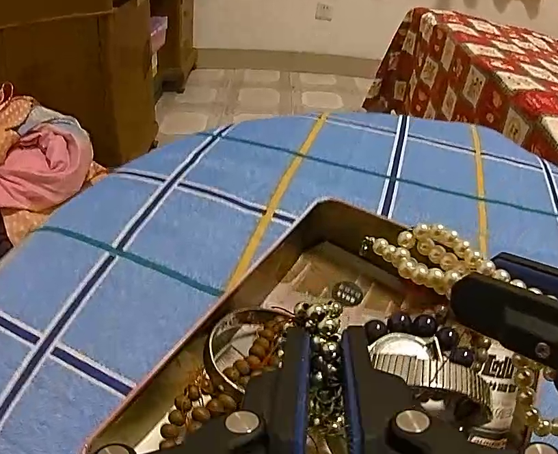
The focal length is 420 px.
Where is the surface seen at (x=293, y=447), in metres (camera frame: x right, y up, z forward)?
(0.002, -0.042, 0.073)

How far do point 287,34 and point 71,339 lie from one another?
2147 millimetres

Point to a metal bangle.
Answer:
(225, 342)

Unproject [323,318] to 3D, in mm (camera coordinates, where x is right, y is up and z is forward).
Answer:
(14, -31, 138)

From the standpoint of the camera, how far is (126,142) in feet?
3.932

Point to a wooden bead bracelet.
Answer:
[208,396]

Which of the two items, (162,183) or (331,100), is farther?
(331,100)

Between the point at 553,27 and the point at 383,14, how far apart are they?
1035 millimetres

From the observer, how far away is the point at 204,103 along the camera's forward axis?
5.974 ft

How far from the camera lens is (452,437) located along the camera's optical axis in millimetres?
69

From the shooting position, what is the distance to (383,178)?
1.113ft

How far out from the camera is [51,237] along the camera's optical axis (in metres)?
0.259

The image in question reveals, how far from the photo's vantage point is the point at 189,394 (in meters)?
0.164

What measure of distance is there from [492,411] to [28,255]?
11.56 inches

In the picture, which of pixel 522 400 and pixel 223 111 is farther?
pixel 223 111

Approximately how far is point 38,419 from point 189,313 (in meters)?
0.103

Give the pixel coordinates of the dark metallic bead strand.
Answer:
[325,376]

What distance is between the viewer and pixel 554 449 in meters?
0.059

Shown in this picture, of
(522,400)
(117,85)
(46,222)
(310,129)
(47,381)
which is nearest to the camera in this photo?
(522,400)

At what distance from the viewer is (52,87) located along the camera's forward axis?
1.009m

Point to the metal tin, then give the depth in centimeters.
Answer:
(290, 239), 23.0 centimeters
